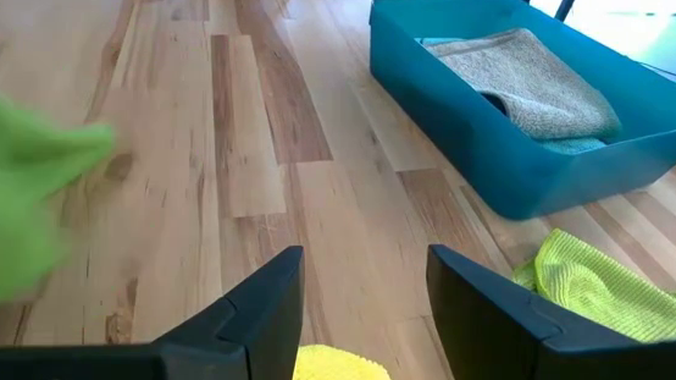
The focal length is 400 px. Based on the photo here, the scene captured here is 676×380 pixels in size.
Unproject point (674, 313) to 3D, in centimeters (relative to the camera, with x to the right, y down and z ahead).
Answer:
(18.4, 6.8, 21.5)

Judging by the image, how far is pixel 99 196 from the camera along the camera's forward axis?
252mm

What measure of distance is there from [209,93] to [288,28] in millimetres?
171

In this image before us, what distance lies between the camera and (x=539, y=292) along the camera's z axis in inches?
8.11

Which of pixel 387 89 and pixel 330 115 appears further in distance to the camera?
pixel 387 89

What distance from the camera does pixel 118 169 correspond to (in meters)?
0.271

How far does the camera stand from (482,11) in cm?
43.8

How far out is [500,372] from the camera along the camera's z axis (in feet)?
0.226

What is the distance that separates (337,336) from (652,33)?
4140 mm

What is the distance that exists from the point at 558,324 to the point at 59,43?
0.482 meters

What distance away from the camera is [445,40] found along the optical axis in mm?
401

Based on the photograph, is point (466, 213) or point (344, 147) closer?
point (466, 213)

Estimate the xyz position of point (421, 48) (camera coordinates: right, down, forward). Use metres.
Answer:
(0.067, -0.114, 0.319)

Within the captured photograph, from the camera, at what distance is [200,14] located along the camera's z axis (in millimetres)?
477

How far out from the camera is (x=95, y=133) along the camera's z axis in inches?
11.09

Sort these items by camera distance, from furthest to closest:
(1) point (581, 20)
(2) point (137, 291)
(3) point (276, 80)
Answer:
1. (1) point (581, 20)
2. (3) point (276, 80)
3. (2) point (137, 291)

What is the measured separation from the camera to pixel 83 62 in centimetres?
36.6

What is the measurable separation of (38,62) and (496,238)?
420mm

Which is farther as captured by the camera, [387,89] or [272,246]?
[387,89]

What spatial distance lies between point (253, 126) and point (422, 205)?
15.1 cm

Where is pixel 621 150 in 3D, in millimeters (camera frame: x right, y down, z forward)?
(184, -25, 257)

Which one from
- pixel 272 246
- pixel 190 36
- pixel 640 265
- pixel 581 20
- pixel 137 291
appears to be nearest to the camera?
pixel 137 291

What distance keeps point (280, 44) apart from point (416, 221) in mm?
279
